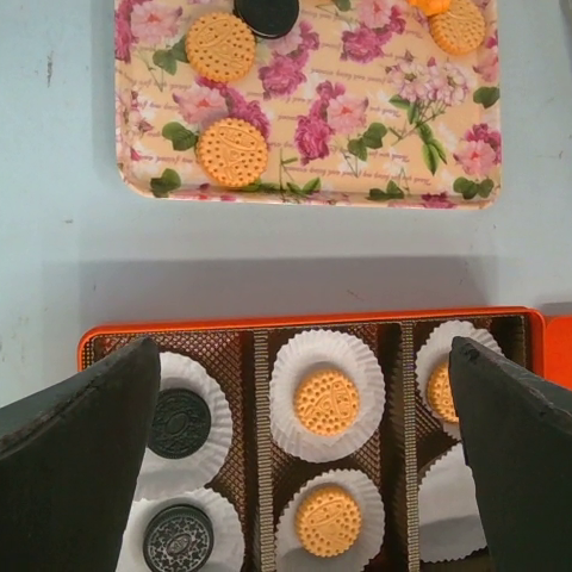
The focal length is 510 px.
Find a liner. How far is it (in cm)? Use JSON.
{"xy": [171, 476], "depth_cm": 33.8}
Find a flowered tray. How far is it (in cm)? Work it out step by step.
Location: (371, 107)
Edge pixels: (117, 104), (499, 104)
Size in the image = 499 - 117 = 382 px
True size ≈ 29.7 cm
Depth = focal length · true size / size in the image = 510 · 29.7 / 382 = 39.7 cm
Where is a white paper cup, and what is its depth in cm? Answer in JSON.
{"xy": [322, 348], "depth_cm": 36.8}
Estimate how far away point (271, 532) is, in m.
0.33
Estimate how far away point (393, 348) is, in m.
0.37
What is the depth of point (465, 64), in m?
0.42
